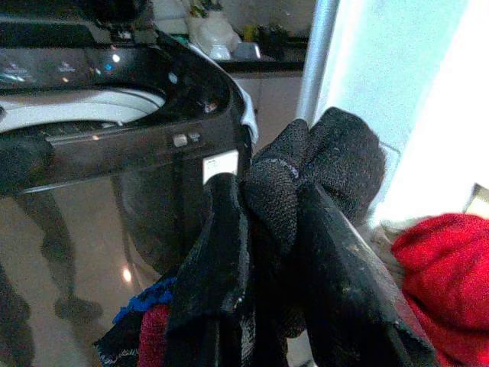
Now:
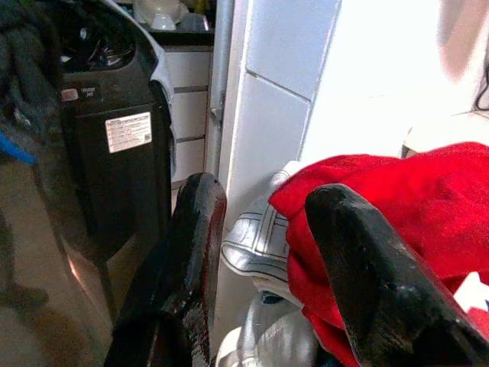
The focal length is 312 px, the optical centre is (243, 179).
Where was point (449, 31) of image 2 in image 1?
out of view
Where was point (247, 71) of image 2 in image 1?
hidden
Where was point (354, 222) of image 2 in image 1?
on the gripper
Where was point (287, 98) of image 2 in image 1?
hidden
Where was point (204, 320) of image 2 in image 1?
on the gripper
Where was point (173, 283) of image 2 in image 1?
on the gripper
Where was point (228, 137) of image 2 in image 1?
hidden
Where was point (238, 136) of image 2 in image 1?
hidden
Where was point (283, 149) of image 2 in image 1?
hidden
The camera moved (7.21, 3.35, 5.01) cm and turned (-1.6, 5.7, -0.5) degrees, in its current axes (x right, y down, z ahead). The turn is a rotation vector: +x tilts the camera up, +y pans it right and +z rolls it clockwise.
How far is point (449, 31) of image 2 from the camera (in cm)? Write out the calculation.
In image 1: out of view, so can't triangulate
Depth ~ 33.4 cm
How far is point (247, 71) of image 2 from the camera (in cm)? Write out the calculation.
In image 1: hidden, so can't triangulate
Depth ~ 36.4 cm
